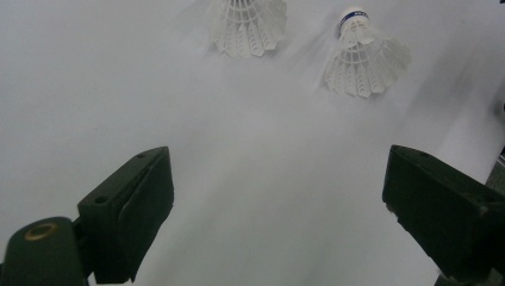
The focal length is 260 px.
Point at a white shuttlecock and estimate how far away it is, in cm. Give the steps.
Pixel: (248, 20)
Edges: (211, 28), (284, 28)
Apparent size = 284 - 211 = 73 px
Physical size ≈ 6.0 cm
Depth = focal length * physical size / apparent size = 260 * 6.0 / 73 = 21.4 cm
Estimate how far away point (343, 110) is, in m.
0.23
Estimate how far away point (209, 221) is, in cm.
18.4
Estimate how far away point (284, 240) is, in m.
0.19
